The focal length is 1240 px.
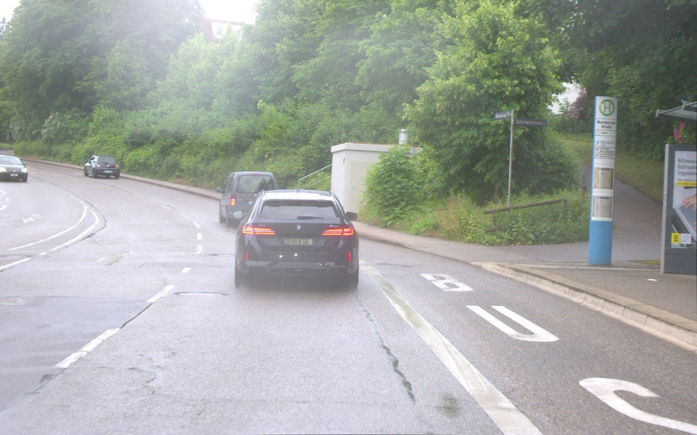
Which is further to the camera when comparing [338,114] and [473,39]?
[338,114]

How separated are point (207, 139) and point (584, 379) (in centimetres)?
6751

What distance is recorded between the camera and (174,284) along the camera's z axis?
1993 cm

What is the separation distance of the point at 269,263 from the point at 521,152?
16.3 metres

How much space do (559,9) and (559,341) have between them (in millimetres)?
11396

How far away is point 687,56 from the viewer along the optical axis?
22.7 metres

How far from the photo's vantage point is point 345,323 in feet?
47.2

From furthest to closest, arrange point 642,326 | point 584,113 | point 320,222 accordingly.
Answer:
1. point 584,113
2. point 320,222
3. point 642,326

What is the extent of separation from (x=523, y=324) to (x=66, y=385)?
6.80 meters

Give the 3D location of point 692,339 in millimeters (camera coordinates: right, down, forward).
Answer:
(3571, 1300, 12834)

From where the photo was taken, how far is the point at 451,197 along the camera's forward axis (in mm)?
37534

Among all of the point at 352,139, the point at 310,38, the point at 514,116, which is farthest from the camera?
the point at 310,38

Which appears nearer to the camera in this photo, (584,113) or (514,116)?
(514,116)

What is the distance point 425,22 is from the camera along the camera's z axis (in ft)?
187

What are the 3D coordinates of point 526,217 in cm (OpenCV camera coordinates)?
(478, 11, 3296)

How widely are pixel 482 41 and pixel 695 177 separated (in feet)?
52.1

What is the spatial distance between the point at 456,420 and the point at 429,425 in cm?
27

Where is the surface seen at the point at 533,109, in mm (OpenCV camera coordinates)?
(5481, -3013, 36417)

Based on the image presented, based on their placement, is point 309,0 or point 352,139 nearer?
point 352,139

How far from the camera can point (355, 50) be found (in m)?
64.9

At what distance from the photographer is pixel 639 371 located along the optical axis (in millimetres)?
11172

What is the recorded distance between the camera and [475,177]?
37.0 metres

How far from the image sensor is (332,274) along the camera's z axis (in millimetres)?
17837
